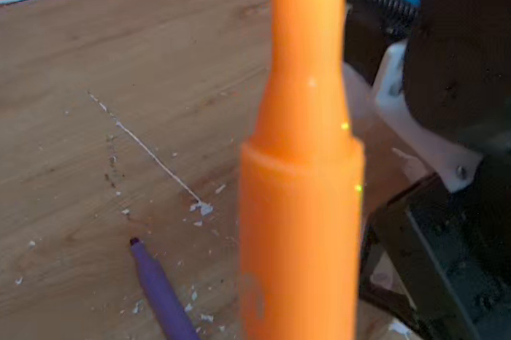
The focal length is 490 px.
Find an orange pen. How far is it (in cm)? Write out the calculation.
Position in the image: (302, 152)
Edges: (240, 231), (358, 237)
Size in pixels = sqrt((358 - 240)**2 + (237 - 231)**2) = 118 px
Actual size ~ 1.5 cm
Depth = focal length * actual size / size in pixels = 490 * 1.5 / 118 = 6.2 cm
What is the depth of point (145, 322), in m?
0.30
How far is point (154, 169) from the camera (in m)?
0.39
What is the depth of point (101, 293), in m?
0.32
